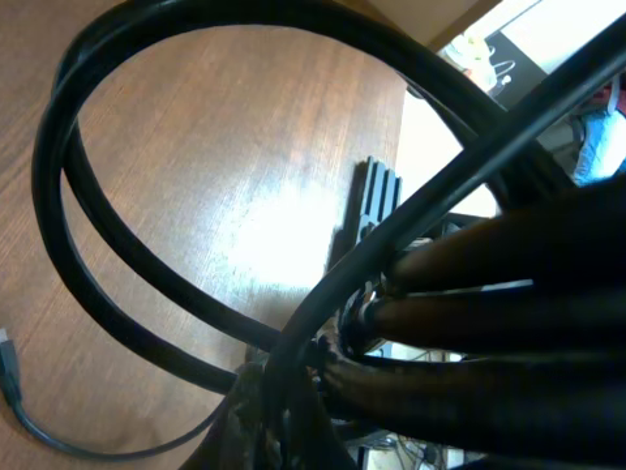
The scene depth at the point at (114, 180) is 0.376 m.
The scene depth at the point at (287, 376) is 0.083 m.
The scene depth at the point at (445, 439) is 0.072 m.
